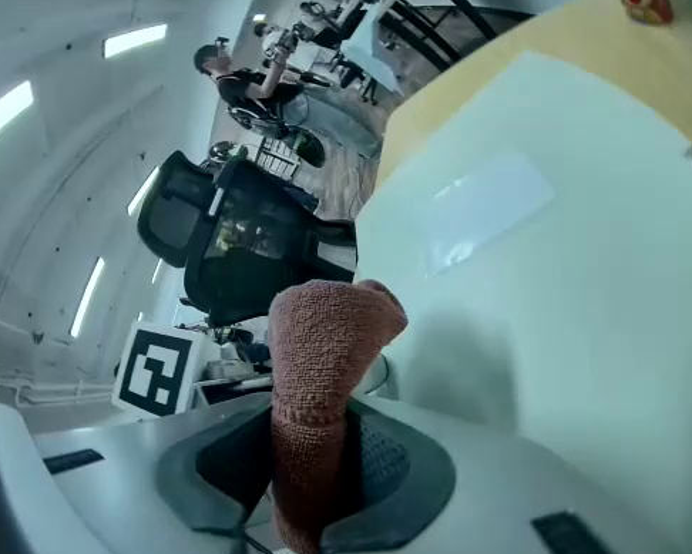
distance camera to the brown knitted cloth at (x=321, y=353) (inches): 3
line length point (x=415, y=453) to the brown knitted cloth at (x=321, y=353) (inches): 2
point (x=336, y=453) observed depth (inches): 3
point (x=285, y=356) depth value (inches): 3
